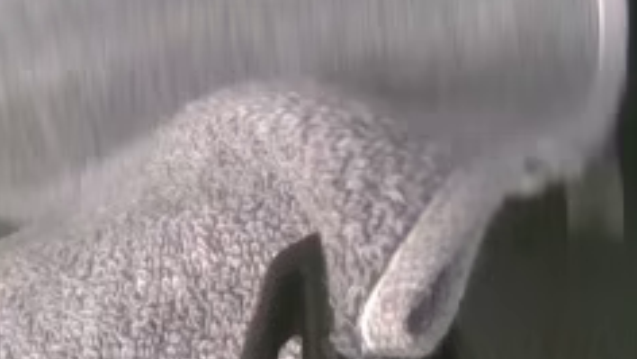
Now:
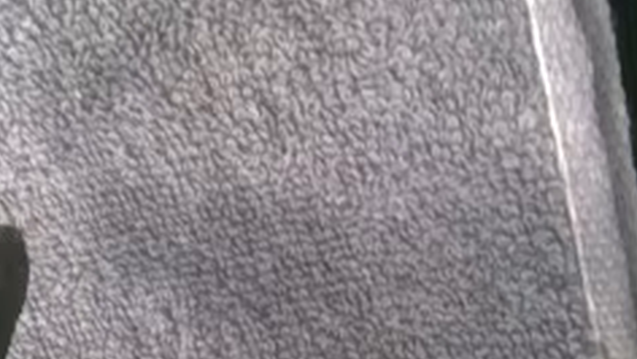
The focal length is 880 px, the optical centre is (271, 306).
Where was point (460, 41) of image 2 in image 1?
out of view
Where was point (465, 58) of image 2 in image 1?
out of view
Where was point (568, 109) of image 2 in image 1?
out of view
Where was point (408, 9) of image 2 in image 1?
out of view
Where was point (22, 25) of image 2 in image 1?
out of view
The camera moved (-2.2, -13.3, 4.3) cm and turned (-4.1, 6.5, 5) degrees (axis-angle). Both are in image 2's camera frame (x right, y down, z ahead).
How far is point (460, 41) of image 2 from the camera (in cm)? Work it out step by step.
In image 1: out of view, so can't triangulate
Depth ≈ 11.5 cm
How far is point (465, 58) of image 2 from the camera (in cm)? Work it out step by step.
In image 1: out of view, so can't triangulate
Depth ≈ 11.5 cm
